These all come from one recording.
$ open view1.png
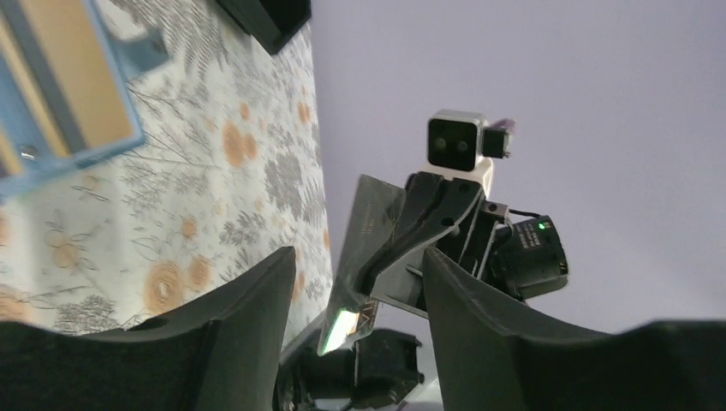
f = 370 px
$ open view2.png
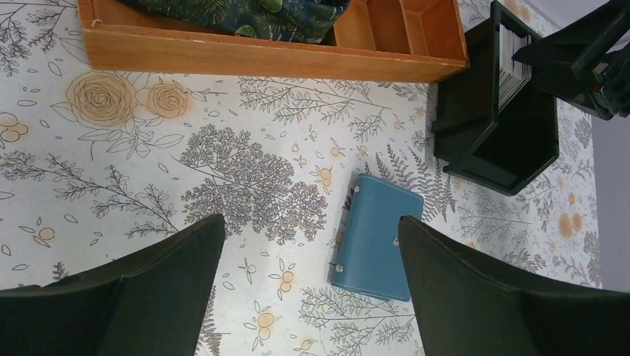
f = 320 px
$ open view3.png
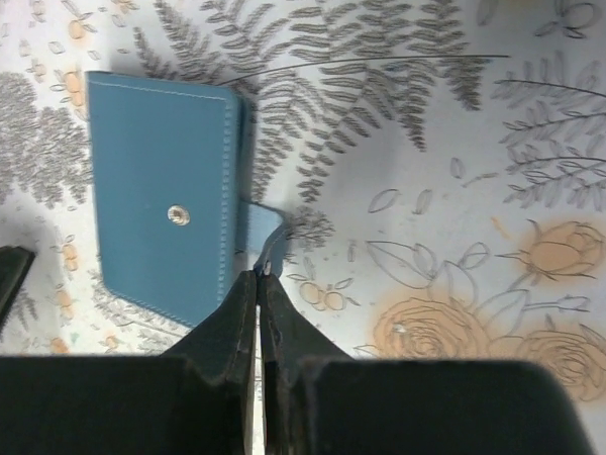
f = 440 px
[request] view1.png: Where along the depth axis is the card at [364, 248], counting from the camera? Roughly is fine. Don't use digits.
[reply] One hundred eighty-one millimetres
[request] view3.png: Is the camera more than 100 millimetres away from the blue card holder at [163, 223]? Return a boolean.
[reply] True
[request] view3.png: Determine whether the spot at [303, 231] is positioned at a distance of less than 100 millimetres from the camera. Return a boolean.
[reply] False
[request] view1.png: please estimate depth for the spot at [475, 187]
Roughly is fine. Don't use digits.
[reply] Two hundred fifty-eight millimetres
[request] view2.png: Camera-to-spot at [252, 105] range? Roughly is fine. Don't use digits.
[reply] Two hundred sixty-five millimetres
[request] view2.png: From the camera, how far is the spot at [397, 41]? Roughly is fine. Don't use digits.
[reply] Three hundred eleven millimetres
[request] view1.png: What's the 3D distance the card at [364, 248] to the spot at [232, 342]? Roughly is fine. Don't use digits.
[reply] One hundred three millimetres
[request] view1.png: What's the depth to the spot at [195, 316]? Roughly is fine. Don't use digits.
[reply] Seventy-nine millimetres
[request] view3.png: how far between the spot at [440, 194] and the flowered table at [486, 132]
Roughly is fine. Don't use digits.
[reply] Twenty-three millimetres
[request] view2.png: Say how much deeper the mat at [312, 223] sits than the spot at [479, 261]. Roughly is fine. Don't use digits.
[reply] One hundred eighty-eight millimetres
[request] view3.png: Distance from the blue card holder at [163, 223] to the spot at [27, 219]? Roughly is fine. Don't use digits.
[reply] One hundred twenty-six millimetres
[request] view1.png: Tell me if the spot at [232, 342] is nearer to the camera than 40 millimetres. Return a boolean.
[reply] False
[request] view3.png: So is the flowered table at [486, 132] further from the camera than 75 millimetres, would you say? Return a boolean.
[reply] True
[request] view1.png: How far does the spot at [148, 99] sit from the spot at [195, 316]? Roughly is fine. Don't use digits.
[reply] Two hundred thirty-three millimetres
